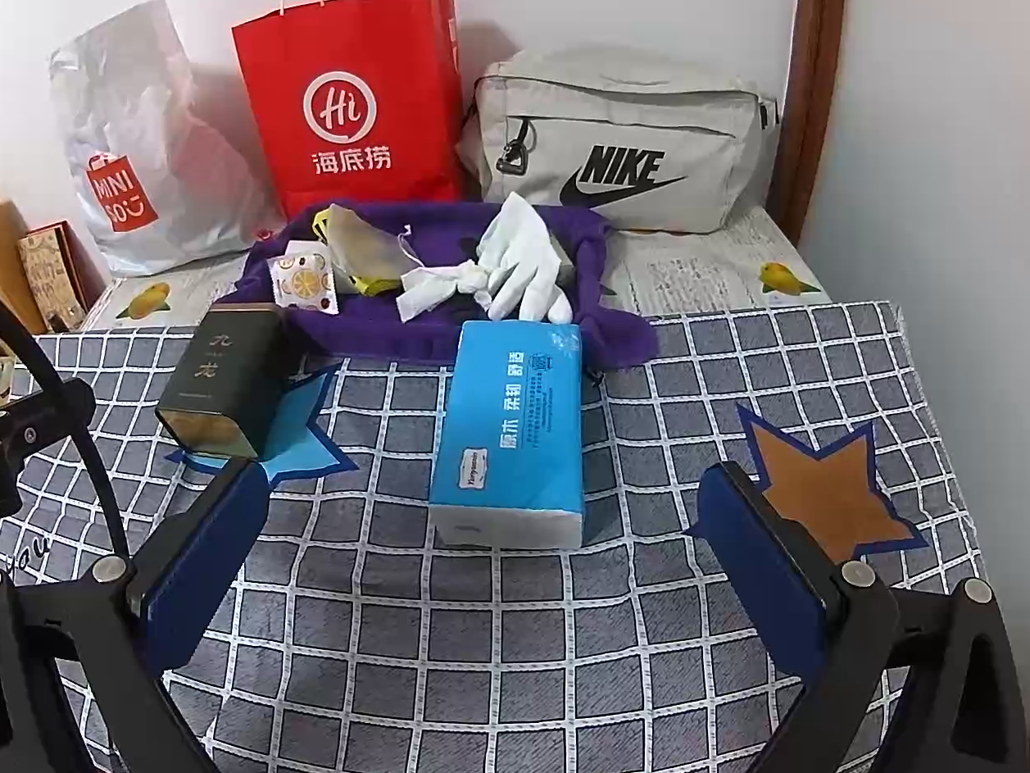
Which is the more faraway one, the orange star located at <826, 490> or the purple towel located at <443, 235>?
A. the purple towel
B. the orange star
A
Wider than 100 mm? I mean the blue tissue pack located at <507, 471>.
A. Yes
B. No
B
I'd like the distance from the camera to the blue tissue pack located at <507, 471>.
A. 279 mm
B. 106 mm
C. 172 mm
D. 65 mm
A
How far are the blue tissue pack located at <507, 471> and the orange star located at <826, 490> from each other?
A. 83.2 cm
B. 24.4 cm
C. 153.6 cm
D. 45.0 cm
B
